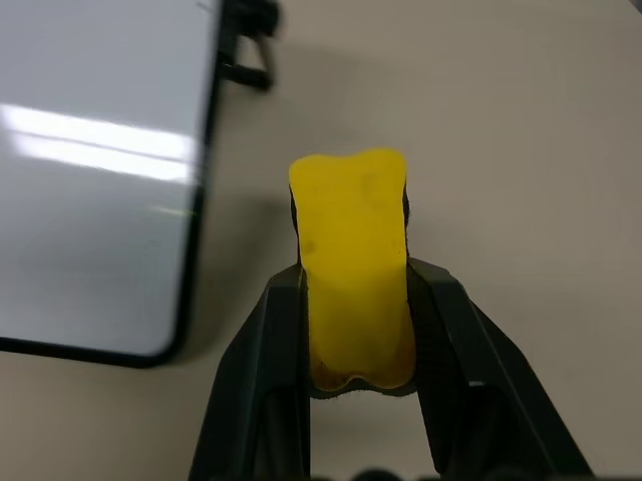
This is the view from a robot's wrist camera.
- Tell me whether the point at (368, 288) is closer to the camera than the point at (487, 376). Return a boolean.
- False
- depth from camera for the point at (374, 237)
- 95mm
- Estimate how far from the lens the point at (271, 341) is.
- 67mm
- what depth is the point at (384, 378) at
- 83mm
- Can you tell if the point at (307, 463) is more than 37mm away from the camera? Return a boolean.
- True
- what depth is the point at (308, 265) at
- 93mm
